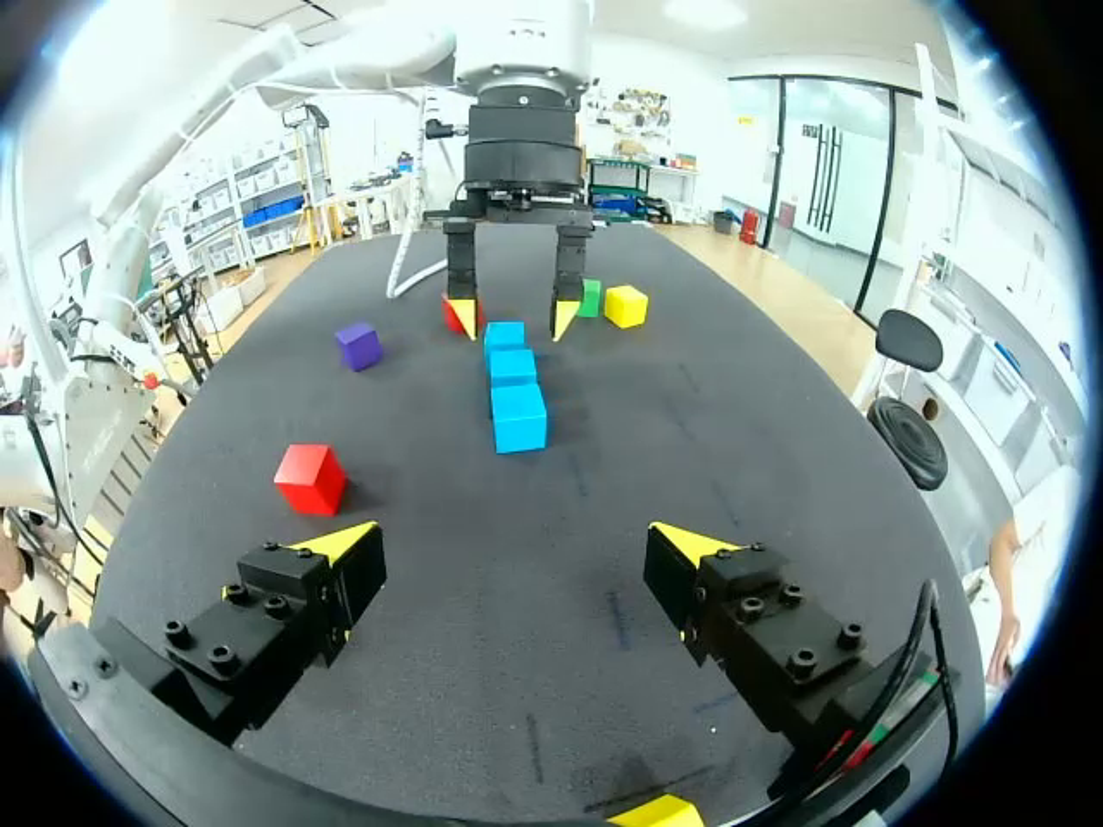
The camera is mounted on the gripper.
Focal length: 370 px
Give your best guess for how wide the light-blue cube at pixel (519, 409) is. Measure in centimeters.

3.0

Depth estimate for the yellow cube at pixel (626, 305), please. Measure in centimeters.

32.9

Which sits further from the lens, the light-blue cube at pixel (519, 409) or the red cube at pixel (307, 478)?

light-blue cube

